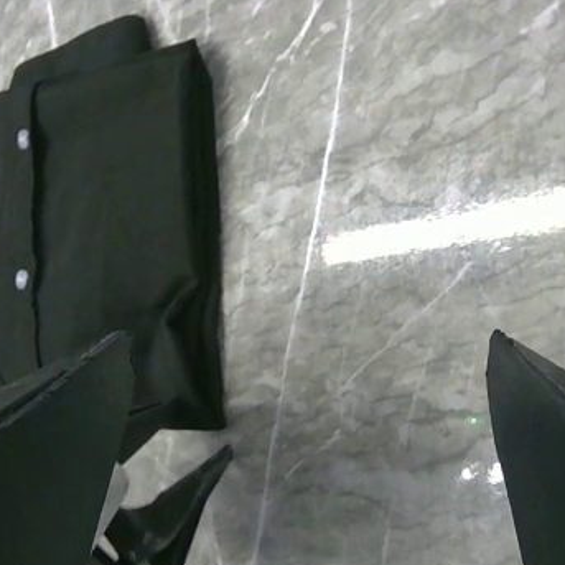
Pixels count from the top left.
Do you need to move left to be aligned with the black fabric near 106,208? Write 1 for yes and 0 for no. 1
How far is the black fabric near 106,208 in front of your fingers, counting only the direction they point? 182 mm
